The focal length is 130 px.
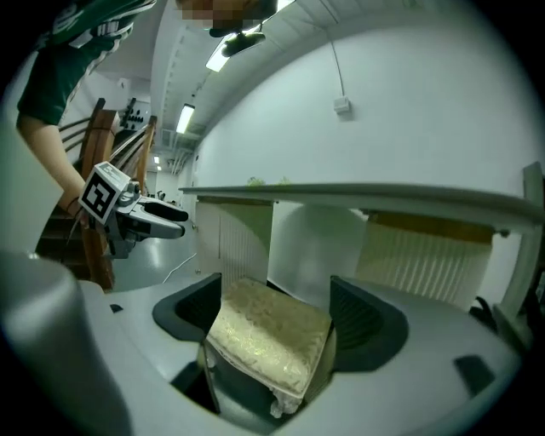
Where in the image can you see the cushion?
[268,336]

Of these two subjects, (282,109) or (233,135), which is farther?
(233,135)

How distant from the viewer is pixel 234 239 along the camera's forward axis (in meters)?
0.494

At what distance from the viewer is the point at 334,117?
60.8cm

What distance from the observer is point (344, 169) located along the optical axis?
59.5 centimetres

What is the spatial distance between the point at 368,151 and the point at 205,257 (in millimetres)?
900

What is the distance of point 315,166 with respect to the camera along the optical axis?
2.327 ft

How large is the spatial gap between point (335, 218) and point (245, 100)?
1807 millimetres

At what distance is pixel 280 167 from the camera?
903mm

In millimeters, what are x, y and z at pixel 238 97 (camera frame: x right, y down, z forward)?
(-539, -1777, 1502)

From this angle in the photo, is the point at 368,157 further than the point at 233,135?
No

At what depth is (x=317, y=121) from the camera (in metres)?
0.686

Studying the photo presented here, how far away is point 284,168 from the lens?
87.5 cm

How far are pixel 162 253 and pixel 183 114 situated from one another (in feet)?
7.788

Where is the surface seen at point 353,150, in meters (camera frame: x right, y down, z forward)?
(0.407, -0.331, 0.553)

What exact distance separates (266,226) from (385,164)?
2.039 feet

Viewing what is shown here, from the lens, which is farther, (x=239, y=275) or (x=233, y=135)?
(x=233, y=135)

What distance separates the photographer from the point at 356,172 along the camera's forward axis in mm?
553
